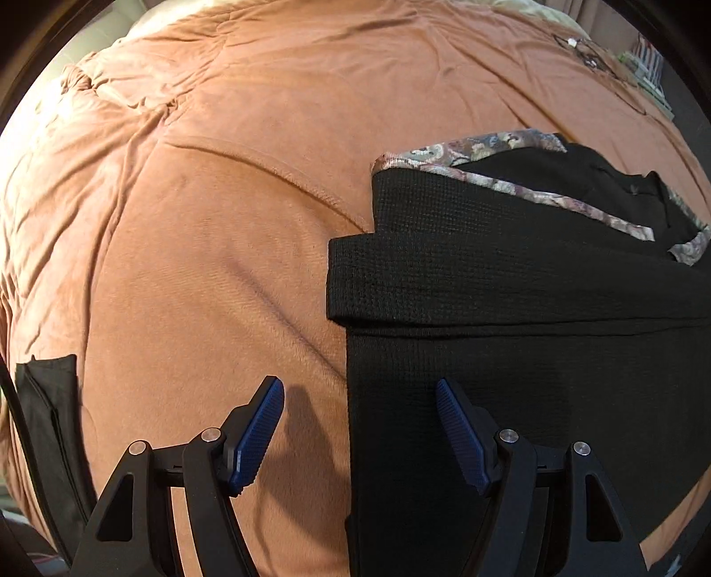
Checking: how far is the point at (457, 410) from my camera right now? It's roughly 8.6 centimetres from the lens.
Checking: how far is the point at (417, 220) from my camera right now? It's roughly 13.0 centimetres from the lens.
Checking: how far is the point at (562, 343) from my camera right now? It's roughly 11.1 centimetres from the lens.
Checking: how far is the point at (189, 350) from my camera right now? It's roughly 13.1 centimetres from the lens.
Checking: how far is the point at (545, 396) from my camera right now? It's roughly 10.3 centimetres from the lens.
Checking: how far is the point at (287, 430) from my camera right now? It's roughly 11.6 centimetres from the lens.
